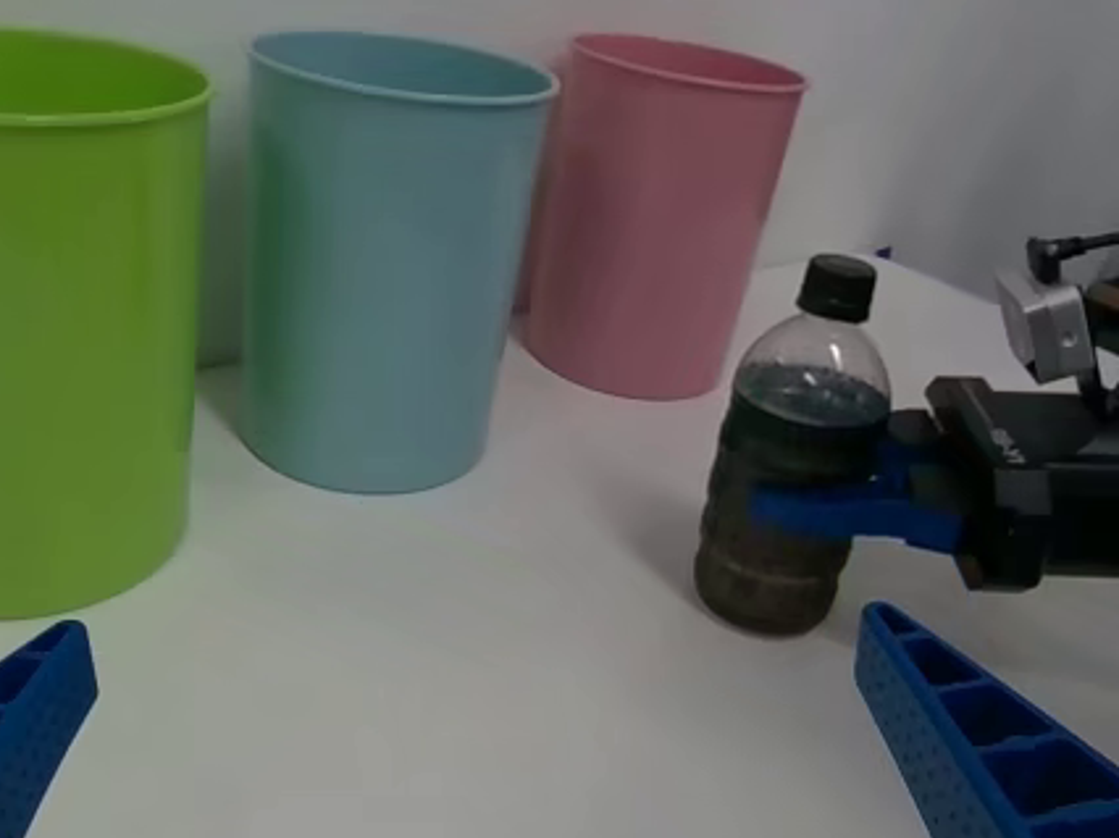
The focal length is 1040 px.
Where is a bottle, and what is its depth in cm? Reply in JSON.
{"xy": [815, 395], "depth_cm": 39.8}
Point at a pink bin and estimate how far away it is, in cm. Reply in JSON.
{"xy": [658, 193], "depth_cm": 60.7}
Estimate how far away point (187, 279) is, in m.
0.407
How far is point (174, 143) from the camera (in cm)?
37.4
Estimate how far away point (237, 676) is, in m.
0.404
